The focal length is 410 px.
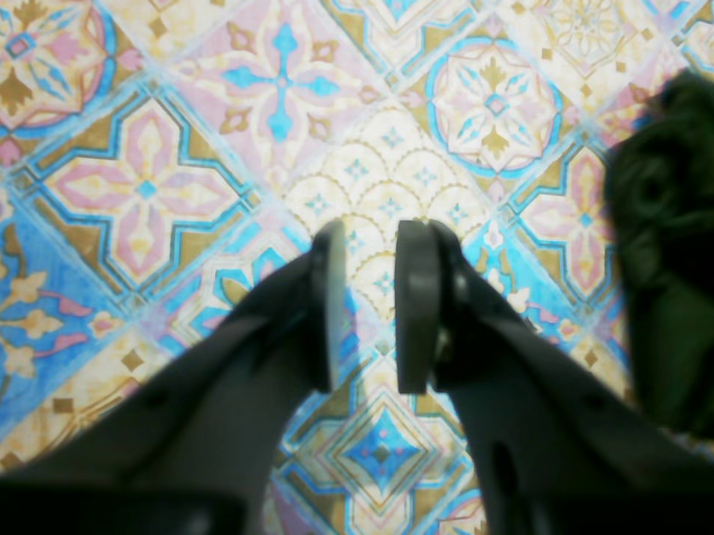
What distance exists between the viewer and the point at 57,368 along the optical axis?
194mm

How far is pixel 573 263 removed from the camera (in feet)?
0.757

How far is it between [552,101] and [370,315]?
0.556 ft

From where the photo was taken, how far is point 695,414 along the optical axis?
218 mm

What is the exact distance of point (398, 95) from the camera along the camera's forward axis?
22.6 cm

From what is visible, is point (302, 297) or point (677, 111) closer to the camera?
point (302, 297)

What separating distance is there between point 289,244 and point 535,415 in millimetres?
166

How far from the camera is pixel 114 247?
0.203 meters

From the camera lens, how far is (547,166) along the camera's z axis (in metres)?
0.233

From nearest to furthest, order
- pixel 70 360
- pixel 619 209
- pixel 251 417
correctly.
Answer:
pixel 251 417 → pixel 70 360 → pixel 619 209

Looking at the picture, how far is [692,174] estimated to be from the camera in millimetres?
227

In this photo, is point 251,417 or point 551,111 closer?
point 251,417

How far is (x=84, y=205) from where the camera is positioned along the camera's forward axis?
0.203 m

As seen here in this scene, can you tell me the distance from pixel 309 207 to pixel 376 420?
11.7 cm

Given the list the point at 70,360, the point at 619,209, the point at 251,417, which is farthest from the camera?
the point at 619,209

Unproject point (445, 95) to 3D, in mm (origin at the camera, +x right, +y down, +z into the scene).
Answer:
(51, -99, 229)

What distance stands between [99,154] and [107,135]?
0.033ft

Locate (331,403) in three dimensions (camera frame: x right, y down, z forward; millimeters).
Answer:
(-13, 70, 207)

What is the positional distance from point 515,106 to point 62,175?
0.243 metres

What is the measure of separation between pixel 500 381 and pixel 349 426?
0.487ft

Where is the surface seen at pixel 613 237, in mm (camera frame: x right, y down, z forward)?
(157, -18, 235)

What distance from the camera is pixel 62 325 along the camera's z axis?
7.73 inches
